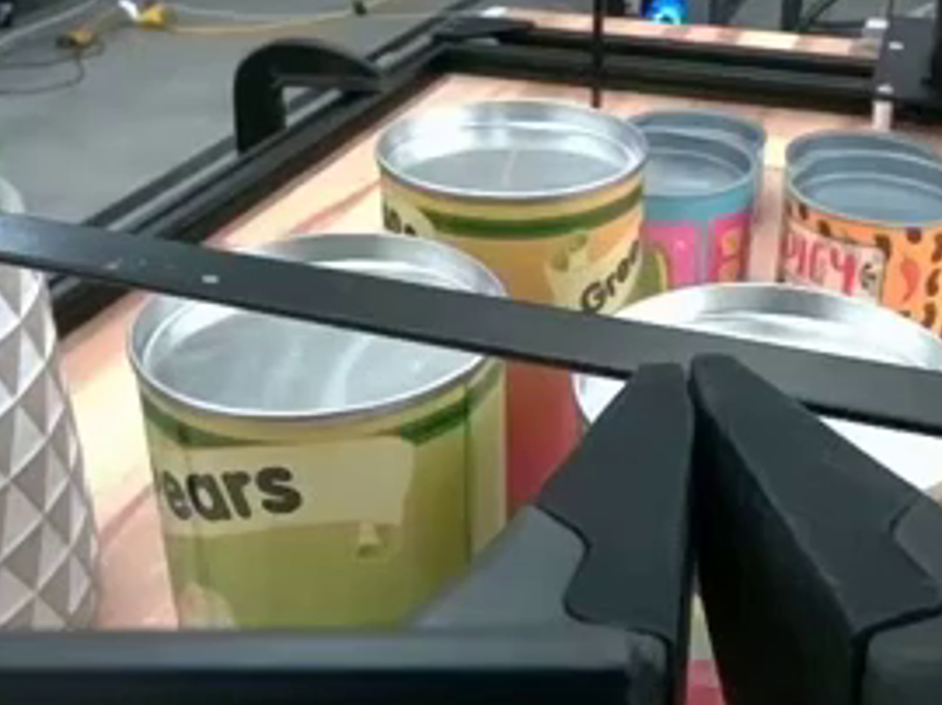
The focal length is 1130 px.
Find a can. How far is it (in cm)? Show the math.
Location: (326, 431)
Opposite edges: (155, 462), (504, 462)
Size in pixels = 504 - 155 = 349 px
Physical size ~ 6.0 cm
Depth = focal length * physical size / size in pixels = 1130 * 6.0 / 349 = 19.4 cm
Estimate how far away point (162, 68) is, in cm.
345.8
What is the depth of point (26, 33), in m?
3.52
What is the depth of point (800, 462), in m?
0.08
